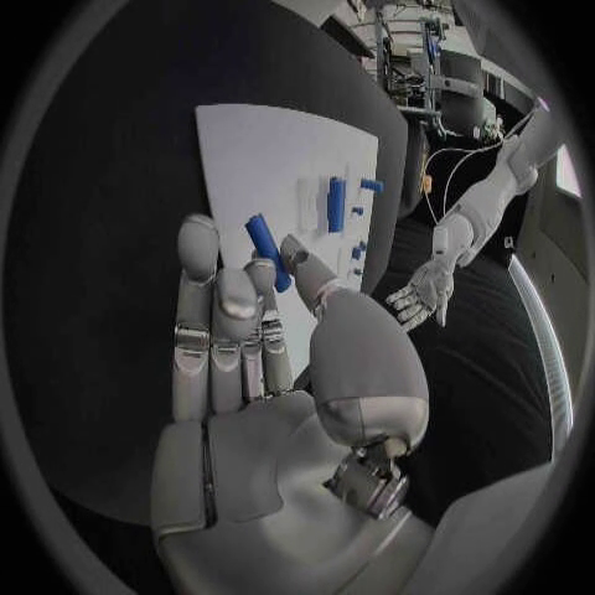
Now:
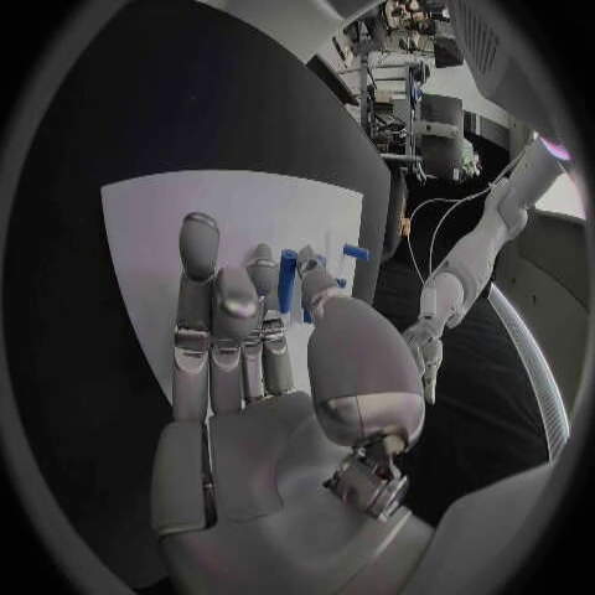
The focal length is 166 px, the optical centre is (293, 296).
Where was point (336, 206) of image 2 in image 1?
[353, 144]
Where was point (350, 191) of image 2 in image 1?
[366, 133]
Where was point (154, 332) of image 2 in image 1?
[217, 217]
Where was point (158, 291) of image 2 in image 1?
[223, 185]
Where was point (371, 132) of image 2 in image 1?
[388, 84]
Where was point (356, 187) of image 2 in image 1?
[372, 131]
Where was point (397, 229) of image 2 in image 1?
[417, 185]
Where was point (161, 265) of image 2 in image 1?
[227, 166]
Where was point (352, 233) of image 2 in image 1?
[369, 172]
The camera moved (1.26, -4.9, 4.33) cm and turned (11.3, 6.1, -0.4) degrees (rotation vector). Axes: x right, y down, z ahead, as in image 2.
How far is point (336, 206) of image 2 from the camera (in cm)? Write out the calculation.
Same point in image 1: (353, 144)
Lens distortion: too large to triangulate
Depth by eye ≈ 22.6 cm
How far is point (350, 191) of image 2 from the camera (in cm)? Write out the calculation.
Same point in image 1: (366, 133)
Lens distortion: too large to triangulate
Depth by eye ≈ 25.5 cm
